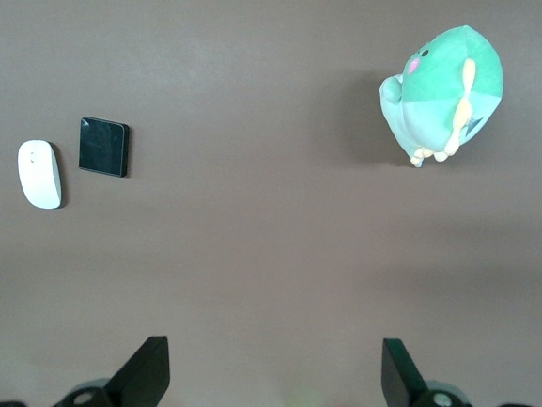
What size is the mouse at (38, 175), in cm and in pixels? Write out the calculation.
Physical span ~ 11.2 cm
Opposite edges: (33, 140), (44, 208)
Apparent span = sqrt((44 - 33)**2 + (208 - 140)**2) = 69 px
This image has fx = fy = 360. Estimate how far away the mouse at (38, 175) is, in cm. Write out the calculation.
Depth = focal length * physical span / apparent span = 360 * 11.2 / 69 = 58.4 cm
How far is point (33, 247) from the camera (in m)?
0.64
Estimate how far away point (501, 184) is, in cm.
55.3
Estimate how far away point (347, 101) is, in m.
0.54
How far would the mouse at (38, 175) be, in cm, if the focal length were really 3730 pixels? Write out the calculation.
Depth = focal length * physical span / apparent span = 3730 * 11.2 / 69 = 605.4 cm
